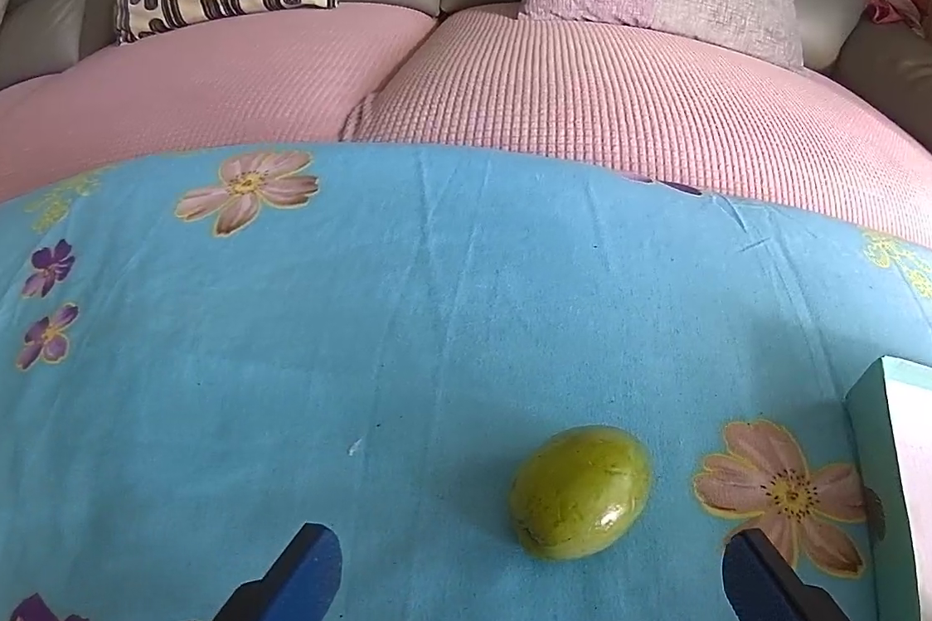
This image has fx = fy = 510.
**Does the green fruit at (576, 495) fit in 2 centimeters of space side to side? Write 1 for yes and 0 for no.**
0

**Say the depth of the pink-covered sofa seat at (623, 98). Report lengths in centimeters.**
That's 36.7 centimeters.

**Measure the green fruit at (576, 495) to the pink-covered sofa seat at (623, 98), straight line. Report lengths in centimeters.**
Somewhere around 35.8 centimeters.

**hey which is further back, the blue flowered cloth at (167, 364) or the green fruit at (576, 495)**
The blue flowered cloth sits farther back.

